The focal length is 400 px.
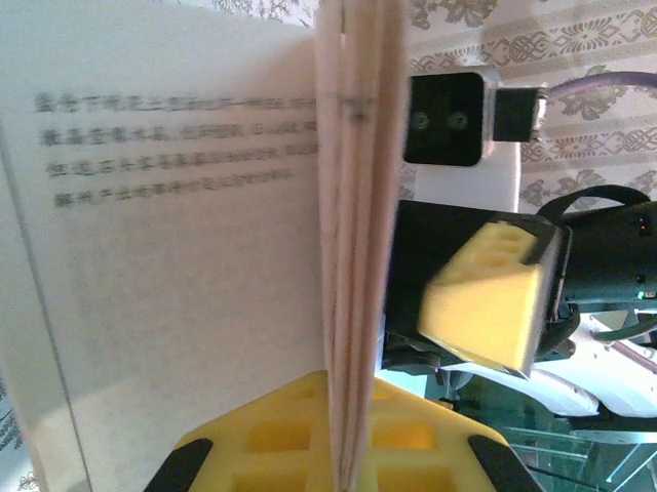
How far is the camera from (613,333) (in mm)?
339

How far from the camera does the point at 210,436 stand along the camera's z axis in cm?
6.5

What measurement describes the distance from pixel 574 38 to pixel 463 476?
1.856ft

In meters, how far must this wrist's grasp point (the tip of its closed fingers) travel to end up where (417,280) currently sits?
0.11

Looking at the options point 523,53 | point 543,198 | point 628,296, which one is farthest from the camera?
point 543,198

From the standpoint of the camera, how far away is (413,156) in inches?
7.75

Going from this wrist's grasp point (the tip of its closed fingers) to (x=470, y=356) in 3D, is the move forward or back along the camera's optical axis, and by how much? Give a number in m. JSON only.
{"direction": "forward", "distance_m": 0.028}

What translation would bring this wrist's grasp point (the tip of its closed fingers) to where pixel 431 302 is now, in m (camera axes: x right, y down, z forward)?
(0.027, -0.018, 0.023)

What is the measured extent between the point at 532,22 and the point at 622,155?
0.22 meters

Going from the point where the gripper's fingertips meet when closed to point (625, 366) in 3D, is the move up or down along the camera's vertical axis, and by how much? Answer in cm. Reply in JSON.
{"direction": "down", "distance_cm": 7.2}

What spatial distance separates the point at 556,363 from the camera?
1.137 ft

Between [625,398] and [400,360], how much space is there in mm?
227

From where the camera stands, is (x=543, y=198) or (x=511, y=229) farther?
(x=543, y=198)

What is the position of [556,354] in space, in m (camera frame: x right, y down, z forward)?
(0.174, 0.083, 0.307)

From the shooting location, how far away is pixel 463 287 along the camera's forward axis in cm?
11.6

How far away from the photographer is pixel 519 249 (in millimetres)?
133

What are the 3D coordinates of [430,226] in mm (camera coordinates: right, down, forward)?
(47, -10, 189)

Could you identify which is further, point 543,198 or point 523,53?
point 543,198

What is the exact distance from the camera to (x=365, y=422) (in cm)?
6.7

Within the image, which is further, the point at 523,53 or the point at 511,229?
the point at 523,53

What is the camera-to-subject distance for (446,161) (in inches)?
7.45

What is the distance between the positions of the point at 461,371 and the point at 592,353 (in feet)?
0.36

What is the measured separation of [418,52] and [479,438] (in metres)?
0.55

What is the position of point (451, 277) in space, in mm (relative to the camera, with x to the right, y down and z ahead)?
(36, 9, 121)

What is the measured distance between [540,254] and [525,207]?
0.55 metres

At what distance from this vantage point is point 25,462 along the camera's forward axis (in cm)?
16.7

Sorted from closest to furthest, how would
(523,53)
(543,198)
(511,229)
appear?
(511,229) → (523,53) → (543,198)
